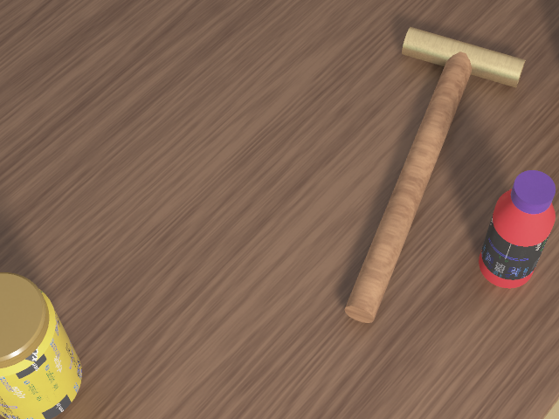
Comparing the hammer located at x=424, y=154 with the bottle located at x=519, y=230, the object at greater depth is the hammer.
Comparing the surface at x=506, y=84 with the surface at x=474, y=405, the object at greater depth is the surface at x=506, y=84.
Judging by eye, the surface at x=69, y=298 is 81.0 cm from the camera.
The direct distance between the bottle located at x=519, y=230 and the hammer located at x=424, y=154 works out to 13.9 cm.
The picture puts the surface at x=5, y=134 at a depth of 89.8 cm.
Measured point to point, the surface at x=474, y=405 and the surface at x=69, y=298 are 33.5 cm apart.
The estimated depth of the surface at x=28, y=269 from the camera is 82.5 cm.
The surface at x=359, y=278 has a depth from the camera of 79.2 cm.
